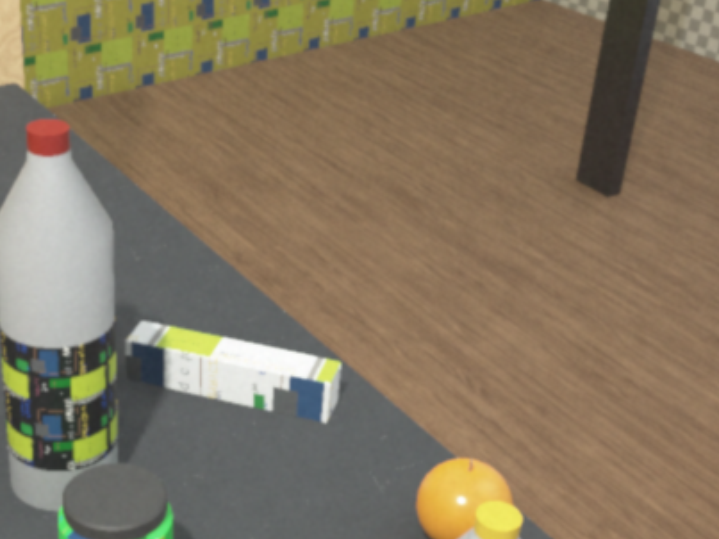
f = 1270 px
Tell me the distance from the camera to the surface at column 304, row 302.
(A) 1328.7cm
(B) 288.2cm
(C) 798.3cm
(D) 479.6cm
B

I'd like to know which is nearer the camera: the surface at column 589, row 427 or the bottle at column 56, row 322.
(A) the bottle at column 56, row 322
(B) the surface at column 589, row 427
A

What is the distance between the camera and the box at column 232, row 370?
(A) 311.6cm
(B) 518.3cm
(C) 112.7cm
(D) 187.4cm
C

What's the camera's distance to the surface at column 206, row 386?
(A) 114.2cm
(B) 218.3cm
A

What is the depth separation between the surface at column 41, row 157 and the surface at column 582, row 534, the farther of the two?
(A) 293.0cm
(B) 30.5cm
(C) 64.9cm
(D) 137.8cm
D

